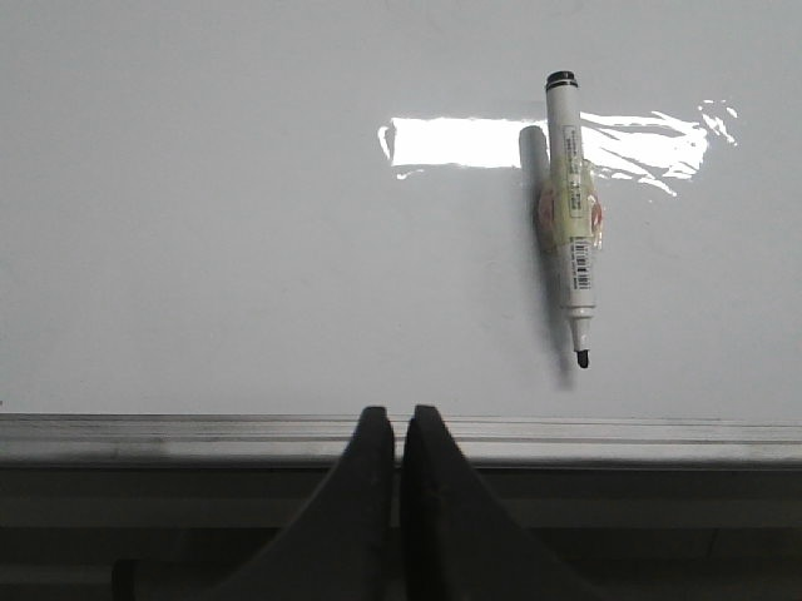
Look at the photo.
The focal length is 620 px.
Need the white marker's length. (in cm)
Probably 13.8 centimetres.
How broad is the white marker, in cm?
Probably around 1.7 centimetres.
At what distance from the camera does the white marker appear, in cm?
28.2 centimetres, roughly.
